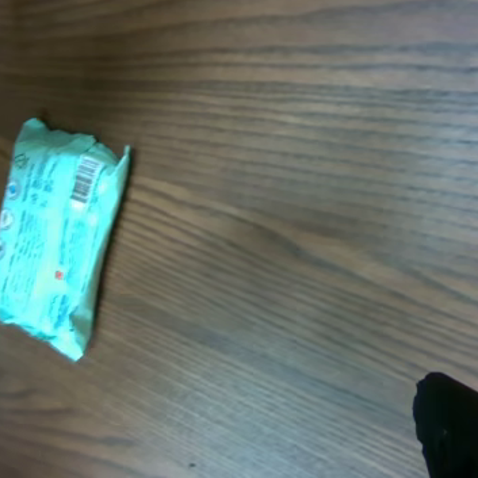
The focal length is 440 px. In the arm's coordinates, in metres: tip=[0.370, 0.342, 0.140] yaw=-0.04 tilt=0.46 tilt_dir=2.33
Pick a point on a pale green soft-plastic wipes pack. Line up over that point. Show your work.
Pale green soft-plastic wipes pack: pixel (67, 178)
Going straight down, the gripper lands at: (300, 270)
Offset right in the picture: about -0.130 m
Offset up in the picture: about 0.048 m
Picture right, in the arm's axes = (cos(yaw), sin(yaw)) = (cos(-0.04), sin(-0.04)) = (0.999, -0.040)
Picture up, in the arm's axes = (-sin(yaw), cos(yaw)) = (0.040, 0.999)
Move = offset right * picture right + offset up * picture up = -0.130 * (0.999, -0.040) + 0.048 * (0.040, 0.999) = (-0.128, 0.053) m
New position = tip + move = (0.370, 0.342) + (-0.128, 0.053) = (0.242, 0.395) m
Length of the move = sqrt((-0.128)^2 + 0.053^2) = 0.139 m
Lined up to begin with (within 0.02 m)? 0.139 >= 0.02, so no
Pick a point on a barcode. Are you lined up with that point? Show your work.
Barcode: pixel (91, 165)
Going straight down, the gripper lands at: (300, 270)
Offset right in the picture: about -0.114 m
Offset up in the picture: about 0.054 m
Picture right, in the arm's axes = (cos(yaw), sin(yaw)) = (cos(-0.04), sin(-0.04)) = (0.999, -0.040)
Picture up, in the arm's axes = (-sin(yaw), cos(yaw)) = (0.040, 0.999)
Move = offset right * picture right + offset up * picture up = -0.114 * (0.999, -0.040) + 0.054 * (0.040, 0.999) = (-0.112, 0.059) m
New position = tip + move = (0.370, 0.342) + (-0.112, 0.059) = (0.258, 0.401) m
Length of the move = sqrt((-0.112)^2 + 0.059^2) = 0.127 m
Lined up (within 0.02 m)? 0.127 >= 0.02, so no
